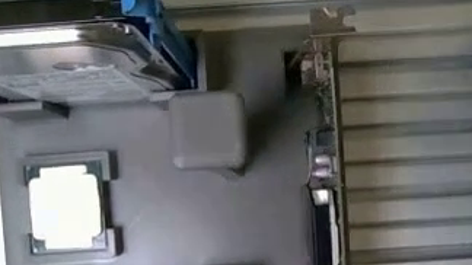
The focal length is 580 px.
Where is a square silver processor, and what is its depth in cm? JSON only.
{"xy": [69, 187], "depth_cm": 34.1}
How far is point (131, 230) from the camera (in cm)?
35.4
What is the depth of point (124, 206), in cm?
35.4
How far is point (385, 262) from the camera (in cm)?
36.5
